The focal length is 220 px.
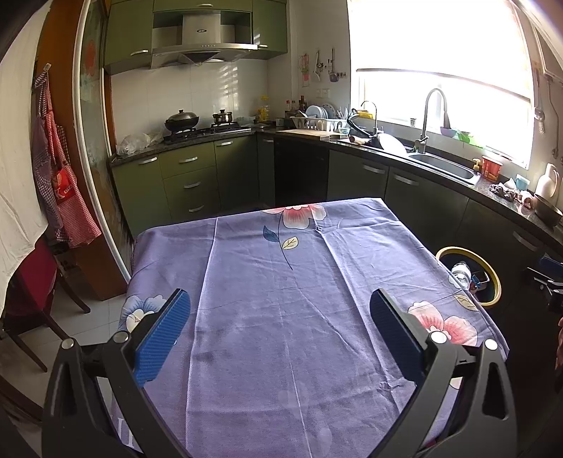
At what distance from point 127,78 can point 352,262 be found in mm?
2324

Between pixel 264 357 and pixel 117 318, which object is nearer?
pixel 264 357

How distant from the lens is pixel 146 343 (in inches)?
2.52

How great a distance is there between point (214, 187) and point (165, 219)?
51.1 cm

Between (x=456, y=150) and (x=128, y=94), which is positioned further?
(x=128, y=94)

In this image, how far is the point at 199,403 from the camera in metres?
0.182

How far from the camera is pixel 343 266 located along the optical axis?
0.392 meters

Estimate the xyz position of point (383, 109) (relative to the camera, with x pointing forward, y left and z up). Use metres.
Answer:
(1.365, -0.784, 0.918)

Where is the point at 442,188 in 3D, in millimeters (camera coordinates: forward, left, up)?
(702, -651, 165)

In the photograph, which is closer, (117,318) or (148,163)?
(117,318)

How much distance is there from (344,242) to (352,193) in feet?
2.533

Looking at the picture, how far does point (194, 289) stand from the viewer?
0.346 meters

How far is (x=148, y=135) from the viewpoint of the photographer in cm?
162.7

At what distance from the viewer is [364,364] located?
0.226m

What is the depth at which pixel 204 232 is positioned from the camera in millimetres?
475

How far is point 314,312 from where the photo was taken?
309mm

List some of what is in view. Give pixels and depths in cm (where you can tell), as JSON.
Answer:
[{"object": "purple flowered tablecloth", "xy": [281, 318], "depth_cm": 30.1}, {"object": "red chair", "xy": [36, 282]}]

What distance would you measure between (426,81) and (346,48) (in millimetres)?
711
